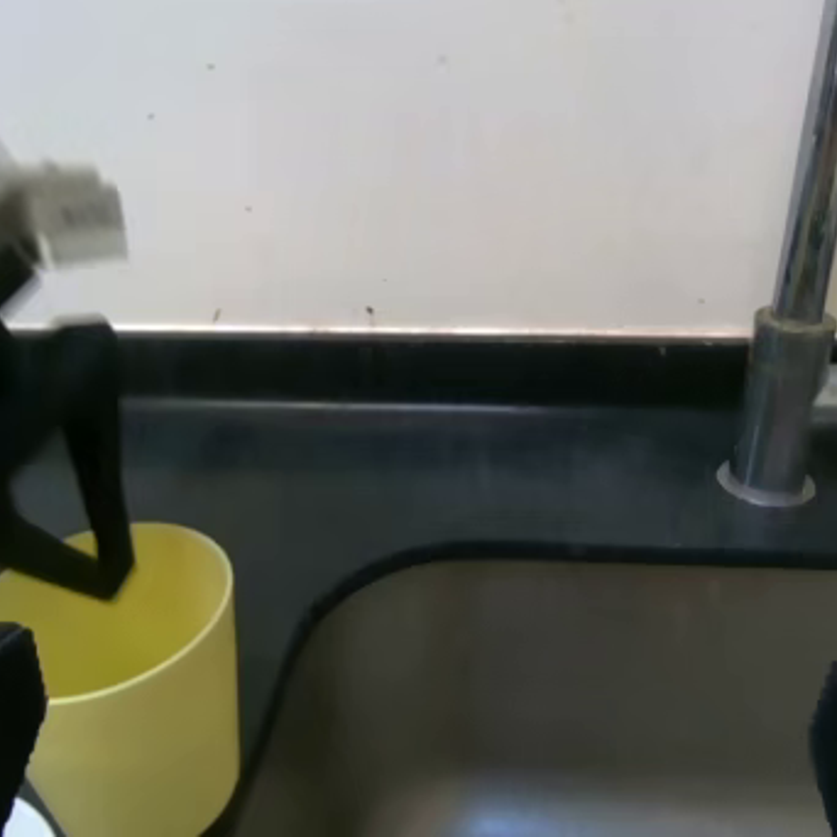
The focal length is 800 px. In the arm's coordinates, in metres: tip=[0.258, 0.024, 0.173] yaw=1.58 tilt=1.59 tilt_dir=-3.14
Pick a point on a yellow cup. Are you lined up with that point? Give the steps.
Yellow cup: at (133, 764)
Going straight down, the gripper lands: below the image
Gap right in the image ≈ -0.090 m
Gap up in the image ≈ 0.078 m
Image right, in the arm's axes = (cos(yaw), sin(yaw)) = (cos(1.58), sin(1.58)) = (-0.009, 1.000)
Image up, in the arm's axes = (-sin(yaw), cos(yaw)) = (-1.000, -0.009)
Move = gap right * image right + gap up * image up = -0.090 * (-0.009, 1.000) + 0.078 * (-1.000, -0.009) = (-0.077, -0.091) m
Goal = tip + move = (0.258, 0.024) + (-0.077, -0.091) = (0.181, -0.067) m
Length of the move = sqrt((-0.077)^2 + (-0.091)^2) = 0.119 m
Lined up (within 0.02 m)? 0.119 >= 0.02, so no
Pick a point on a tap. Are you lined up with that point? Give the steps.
Tap: at (803, 392)
Going straight down, the gripper lands: below the image
Gap right in the image ≈ 0.166 m
Gap up in the image ≈ 0.270 m
Image right, in the arm's axes = (cos(yaw), sin(yaw)) = (cos(1.58), sin(1.58)) = (-0.009, 1.000)
Image up, in the arm's axes = (-sin(yaw), cos(yaw)) = (-1.000, -0.009)
Move = gap right * image right + gap up * image up = 0.166 * (-0.009, 1.000) + 0.270 * (-1.000, -0.009) = (-0.271, 0.164) m
Goal = tip + move = (0.258, 0.024) + (-0.271, 0.164) = (-0.013, 0.188) m
Length of the move = sqrt((-0.271)^2 + 0.164^2) = 0.317 m
Lined up (within 0.02 m)? 0.317 >= 0.02, so no
